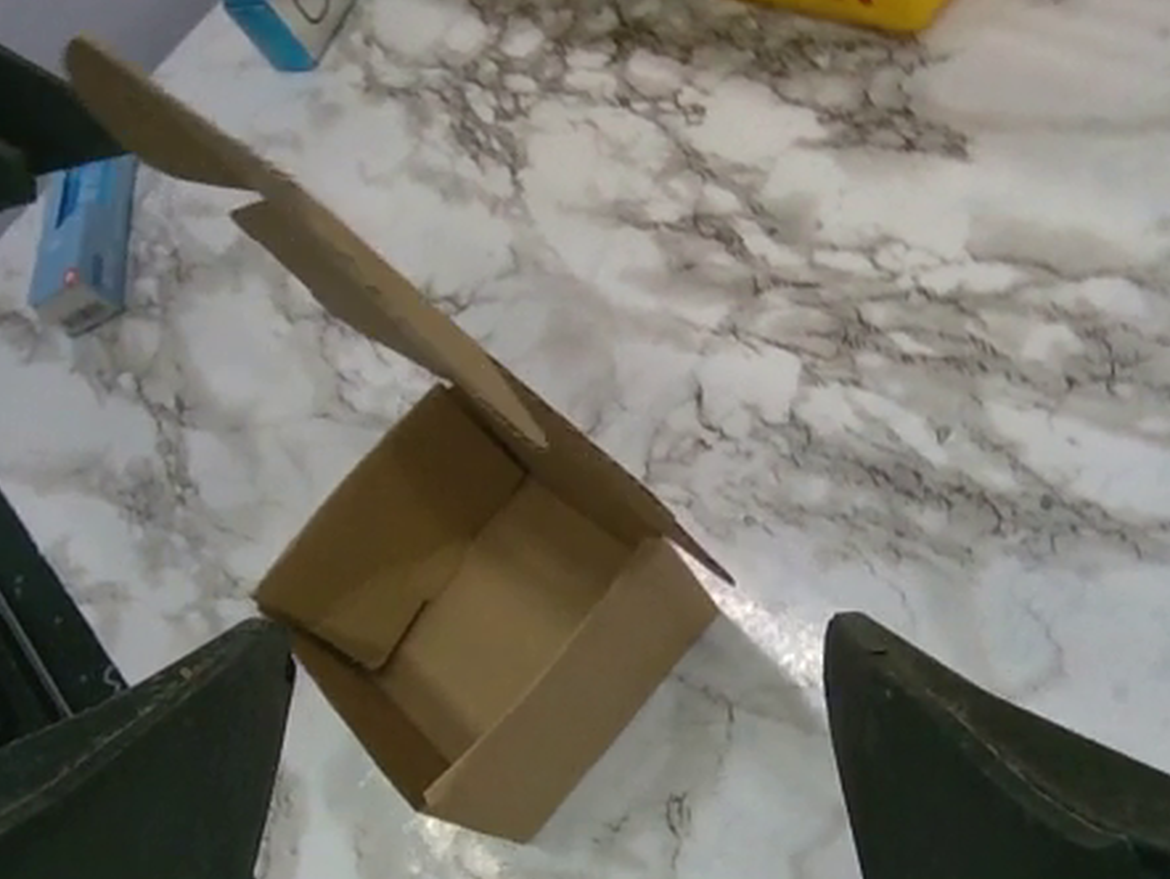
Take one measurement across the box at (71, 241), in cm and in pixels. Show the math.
Real size ≈ 4.7 cm
Endpoints: (40, 239), (127, 247)
Size in pixels = √((127 - 40)² + (247 - 239)²) = 87 px
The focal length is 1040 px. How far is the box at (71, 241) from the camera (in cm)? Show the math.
Distance from the camera = focal length × real size / size in pixels = 1040 × 4.7 / 87 = 56.2 cm
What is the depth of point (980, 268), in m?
0.37
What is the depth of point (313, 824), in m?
0.38
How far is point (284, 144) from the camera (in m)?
0.59
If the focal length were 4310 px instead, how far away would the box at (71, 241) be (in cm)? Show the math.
Distance from the camera = focal length × real size / size in pixels = 4310 × 4.7 / 87 = 232.8 cm
